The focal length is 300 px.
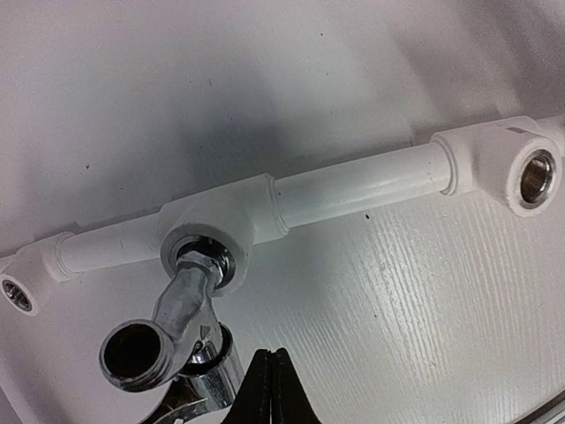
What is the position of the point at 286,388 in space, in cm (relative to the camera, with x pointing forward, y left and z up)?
(6.8, -0.3, -4.7)

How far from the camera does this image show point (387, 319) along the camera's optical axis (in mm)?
161

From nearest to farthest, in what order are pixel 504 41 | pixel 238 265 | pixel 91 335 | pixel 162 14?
pixel 238 265 → pixel 504 41 → pixel 162 14 → pixel 91 335

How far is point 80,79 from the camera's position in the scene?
186 mm

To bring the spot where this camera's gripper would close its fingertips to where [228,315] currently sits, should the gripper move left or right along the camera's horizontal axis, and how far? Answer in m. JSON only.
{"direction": "left", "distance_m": 0.029}

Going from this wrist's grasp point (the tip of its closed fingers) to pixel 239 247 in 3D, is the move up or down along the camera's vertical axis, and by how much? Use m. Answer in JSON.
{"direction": "up", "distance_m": 0.036}

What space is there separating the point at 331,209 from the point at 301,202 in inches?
0.58

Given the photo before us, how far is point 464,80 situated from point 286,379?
0.595 ft

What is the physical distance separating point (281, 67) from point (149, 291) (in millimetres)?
164

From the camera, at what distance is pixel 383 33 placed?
0.499ft

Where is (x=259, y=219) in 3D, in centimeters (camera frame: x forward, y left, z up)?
(13.7, 0.7, -0.6)

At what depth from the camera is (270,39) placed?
0.163 meters

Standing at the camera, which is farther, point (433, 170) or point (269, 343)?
point (269, 343)

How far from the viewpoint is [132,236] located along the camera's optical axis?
0.508 ft

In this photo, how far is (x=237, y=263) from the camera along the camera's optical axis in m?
0.116

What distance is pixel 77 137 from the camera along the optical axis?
0.188 meters

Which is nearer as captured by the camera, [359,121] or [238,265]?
[238,265]

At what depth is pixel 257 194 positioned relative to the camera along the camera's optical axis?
0.457 ft

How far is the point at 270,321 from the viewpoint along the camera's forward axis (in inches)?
6.75

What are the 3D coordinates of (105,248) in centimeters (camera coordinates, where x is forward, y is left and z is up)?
(15.8, 10.1, -2.5)

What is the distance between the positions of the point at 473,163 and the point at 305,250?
10.0cm

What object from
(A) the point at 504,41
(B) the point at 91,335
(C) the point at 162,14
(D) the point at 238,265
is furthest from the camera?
(B) the point at 91,335

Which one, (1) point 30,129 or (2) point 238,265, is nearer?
(2) point 238,265

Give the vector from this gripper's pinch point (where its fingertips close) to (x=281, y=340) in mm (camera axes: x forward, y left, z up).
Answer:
(78, -3, -30)

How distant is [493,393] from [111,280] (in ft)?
0.959

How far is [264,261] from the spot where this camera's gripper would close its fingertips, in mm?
80

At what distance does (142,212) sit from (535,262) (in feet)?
0.855
